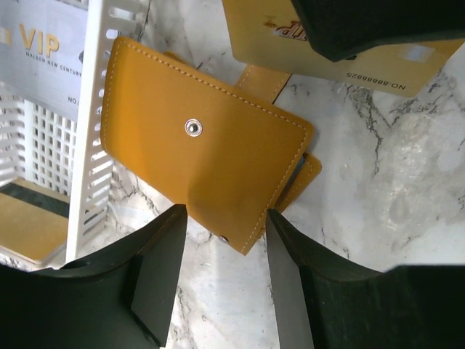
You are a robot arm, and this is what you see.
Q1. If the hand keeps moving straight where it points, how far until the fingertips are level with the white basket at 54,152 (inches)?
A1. About 2.6 inches, forward only.

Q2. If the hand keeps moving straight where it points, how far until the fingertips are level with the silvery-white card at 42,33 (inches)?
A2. About 3.2 inches, forward only.

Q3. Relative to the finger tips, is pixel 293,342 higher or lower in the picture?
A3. Pixel 293,342 is lower in the picture.

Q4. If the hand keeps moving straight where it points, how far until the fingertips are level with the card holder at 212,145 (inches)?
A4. About 0.8 inches, forward only.

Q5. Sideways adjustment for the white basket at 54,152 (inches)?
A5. My estimate is 5.0 inches to the left.

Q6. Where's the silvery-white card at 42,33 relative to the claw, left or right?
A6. Left, no doubt.

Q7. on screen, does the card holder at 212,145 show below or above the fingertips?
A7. The card holder at 212,145 appears above the fingertips in the photo.

